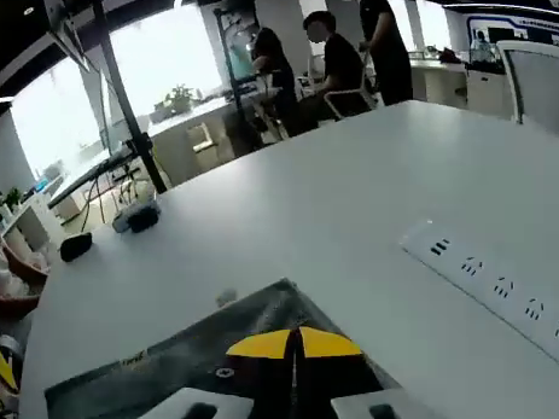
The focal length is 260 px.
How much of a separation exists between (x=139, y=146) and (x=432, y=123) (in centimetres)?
85.9

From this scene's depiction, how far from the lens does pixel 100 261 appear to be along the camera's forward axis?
372 millimetres

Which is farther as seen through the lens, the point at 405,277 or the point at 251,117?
the point at 251,117

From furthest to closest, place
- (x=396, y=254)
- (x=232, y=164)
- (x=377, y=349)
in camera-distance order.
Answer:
(x=232, y=164) → (x=396, y=254) → (x=377, y=349)

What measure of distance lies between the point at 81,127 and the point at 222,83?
2.369 m

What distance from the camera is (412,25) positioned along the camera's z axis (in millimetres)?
3609

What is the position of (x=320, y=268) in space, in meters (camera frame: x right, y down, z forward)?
(0.042, 0.060, 0.253)

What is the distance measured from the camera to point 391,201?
1.034 feet

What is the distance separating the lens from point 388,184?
35.3 cm

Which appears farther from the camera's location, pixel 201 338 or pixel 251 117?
pixel 251 117

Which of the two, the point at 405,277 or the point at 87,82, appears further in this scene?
the point at 87,82

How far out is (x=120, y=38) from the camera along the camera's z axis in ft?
9.123

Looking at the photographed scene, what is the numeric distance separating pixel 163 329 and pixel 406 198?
33.3 cm

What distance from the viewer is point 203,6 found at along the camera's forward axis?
123.88 inches

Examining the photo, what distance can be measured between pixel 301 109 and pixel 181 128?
96.5 centimetres

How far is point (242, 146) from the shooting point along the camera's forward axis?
102.81 inches

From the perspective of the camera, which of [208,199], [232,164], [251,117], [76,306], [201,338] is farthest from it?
[251,117]

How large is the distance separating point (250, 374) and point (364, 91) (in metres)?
2.058

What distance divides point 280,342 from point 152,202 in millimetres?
446

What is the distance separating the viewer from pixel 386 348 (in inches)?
6.36

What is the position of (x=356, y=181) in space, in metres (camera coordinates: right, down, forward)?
(0.118, -0.043, 0.379)

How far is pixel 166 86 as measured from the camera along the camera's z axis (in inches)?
131.84

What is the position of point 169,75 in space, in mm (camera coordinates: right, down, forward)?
(-1711, -2079, 3316)
